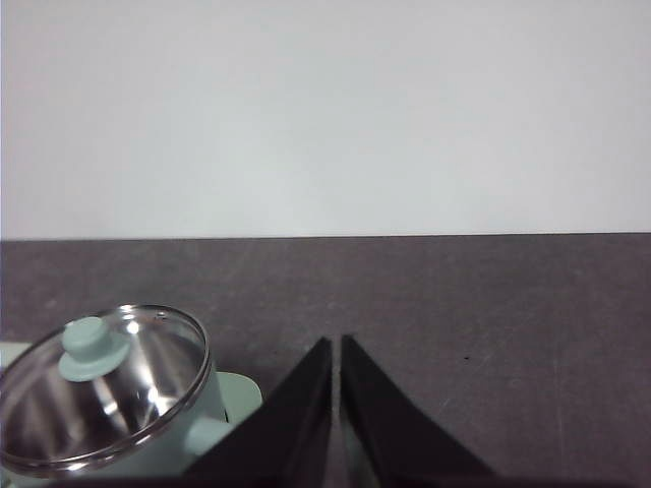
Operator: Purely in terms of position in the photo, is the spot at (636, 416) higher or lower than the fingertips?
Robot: Lower
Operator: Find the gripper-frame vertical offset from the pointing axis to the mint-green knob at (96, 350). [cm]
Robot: Down by 11.7 cm
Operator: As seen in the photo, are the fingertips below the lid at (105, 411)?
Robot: No
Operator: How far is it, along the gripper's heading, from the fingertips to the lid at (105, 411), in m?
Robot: Approx. 0.195 m
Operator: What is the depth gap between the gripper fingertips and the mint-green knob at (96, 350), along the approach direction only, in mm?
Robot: Approx. 172 mm
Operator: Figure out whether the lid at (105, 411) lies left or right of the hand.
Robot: Left
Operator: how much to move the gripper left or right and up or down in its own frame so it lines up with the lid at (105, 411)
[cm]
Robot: Left by 18.6 cm and down by 19.1 cm
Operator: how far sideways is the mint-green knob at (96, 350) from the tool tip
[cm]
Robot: Left by 16.8 cm
